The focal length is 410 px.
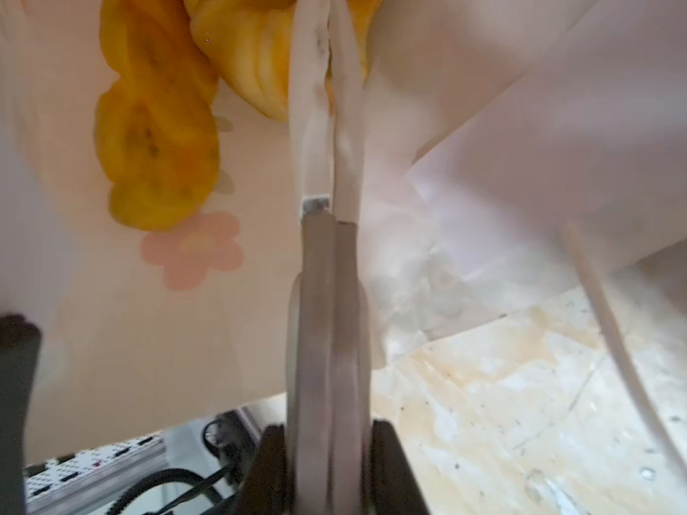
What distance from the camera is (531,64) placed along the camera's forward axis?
12.4 centimetres

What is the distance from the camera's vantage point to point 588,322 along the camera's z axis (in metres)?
0.132

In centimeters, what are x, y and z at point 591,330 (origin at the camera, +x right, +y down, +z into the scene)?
(7.4, 2.0, 13.2)

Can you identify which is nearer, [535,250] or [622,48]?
[622,48]

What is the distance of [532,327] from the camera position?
0.146 m

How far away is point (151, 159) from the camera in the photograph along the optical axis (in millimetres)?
129

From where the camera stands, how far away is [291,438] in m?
0.079

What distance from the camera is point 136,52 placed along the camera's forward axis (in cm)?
12.5

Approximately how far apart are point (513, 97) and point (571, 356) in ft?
0.258

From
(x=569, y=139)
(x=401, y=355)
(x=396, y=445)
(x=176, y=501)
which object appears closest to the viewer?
(x=396, y=445)

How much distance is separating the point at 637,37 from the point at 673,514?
0.122 m

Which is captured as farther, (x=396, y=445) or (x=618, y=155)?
(x=618, y=155)

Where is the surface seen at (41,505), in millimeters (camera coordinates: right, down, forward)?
(-400, 305, 551)

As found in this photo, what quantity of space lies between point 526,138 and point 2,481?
0.161 meters

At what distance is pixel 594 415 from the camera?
5.40 inches

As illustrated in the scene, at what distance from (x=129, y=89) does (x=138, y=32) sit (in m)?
0.019

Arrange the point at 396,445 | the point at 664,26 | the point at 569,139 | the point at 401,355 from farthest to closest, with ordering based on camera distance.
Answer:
the point at 401,355
the point at 569,139
the point at 664,26
the point at 396,445

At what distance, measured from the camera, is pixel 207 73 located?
0.479ft

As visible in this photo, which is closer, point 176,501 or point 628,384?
point 628,384

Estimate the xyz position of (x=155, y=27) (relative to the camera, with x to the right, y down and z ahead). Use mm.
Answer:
(-64, -73, 131)

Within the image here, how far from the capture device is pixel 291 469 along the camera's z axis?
0.250 ft

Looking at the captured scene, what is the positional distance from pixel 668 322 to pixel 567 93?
64 mm

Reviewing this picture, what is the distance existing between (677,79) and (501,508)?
0.496 feet
